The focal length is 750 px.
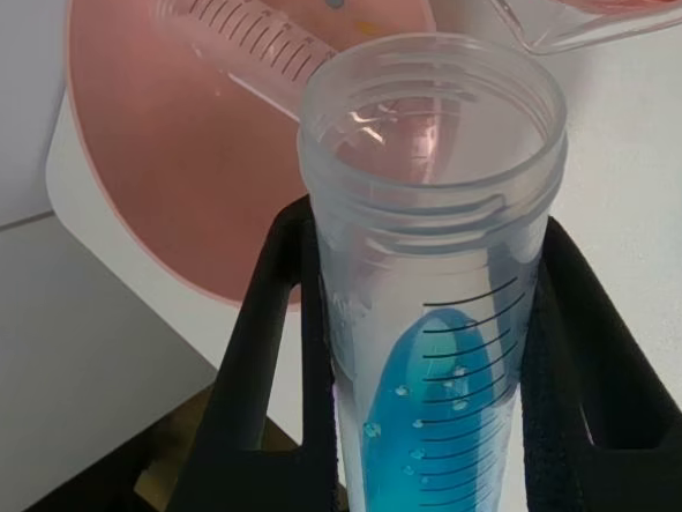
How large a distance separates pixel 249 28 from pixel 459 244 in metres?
0.187

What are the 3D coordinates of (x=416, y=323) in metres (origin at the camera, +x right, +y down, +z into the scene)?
(0.010, 0.009, 0.104)

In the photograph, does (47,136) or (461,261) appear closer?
(461,261)

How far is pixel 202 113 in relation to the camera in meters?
0.308

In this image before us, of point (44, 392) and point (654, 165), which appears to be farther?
point (44, 392)

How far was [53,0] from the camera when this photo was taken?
346 millimetres

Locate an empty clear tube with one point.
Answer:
(237, 32)

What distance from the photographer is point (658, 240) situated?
0.853 ft

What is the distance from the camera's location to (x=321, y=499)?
74 millimetres

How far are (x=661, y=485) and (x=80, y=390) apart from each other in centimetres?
64.8

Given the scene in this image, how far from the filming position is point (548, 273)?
10.8 centimetres

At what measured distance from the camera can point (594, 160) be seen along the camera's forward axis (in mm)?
264

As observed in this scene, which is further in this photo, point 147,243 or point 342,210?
point 147,243

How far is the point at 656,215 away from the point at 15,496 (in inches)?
25.32

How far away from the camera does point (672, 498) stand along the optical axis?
7.1 centimetres

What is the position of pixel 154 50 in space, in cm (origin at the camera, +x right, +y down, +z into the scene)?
(-7.3, -8.0, 29.1)

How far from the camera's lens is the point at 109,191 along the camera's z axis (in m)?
0.282

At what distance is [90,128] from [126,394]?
521 millimetres
